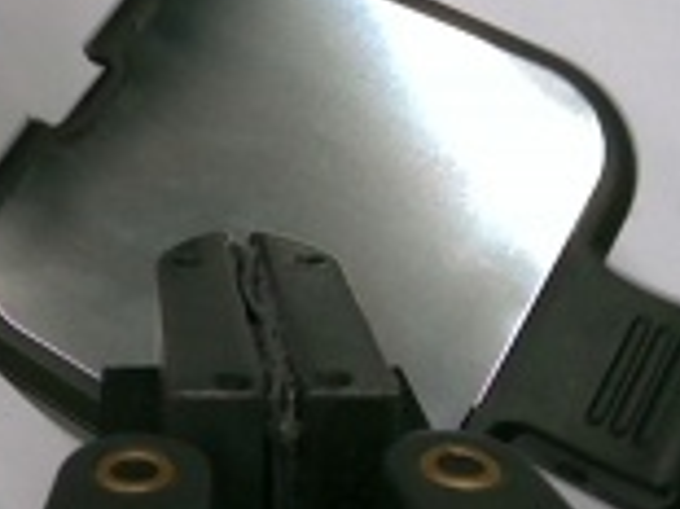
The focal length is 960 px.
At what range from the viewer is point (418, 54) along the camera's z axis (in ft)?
0.412

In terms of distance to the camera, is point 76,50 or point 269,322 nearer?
point 269,322

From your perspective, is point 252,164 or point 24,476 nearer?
point 252,164

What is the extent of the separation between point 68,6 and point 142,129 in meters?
0.145

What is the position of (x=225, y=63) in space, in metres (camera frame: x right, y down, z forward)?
(-0.016, -0.026, 0.129)

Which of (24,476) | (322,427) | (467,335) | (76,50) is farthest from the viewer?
(76,50)

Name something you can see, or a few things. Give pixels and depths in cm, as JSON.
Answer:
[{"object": "ribbed clip", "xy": [638, 379], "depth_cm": 12.5}, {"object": "black-rimmed lid", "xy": [309, 138], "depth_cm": 12.1}]

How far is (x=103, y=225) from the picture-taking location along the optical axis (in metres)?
0.121

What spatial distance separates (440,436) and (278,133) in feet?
0.185

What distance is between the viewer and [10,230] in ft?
0.419

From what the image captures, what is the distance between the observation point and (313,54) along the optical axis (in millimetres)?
128

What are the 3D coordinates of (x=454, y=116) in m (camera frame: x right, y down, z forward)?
(0.014, -0.018, 0.126)

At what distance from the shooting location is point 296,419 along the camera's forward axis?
79mm

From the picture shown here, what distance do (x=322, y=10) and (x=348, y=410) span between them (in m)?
0.070

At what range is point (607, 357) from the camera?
0.394ft

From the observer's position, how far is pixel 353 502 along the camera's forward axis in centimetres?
7.9

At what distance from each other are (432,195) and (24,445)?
122 millimetres

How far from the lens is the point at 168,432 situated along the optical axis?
0.253ft
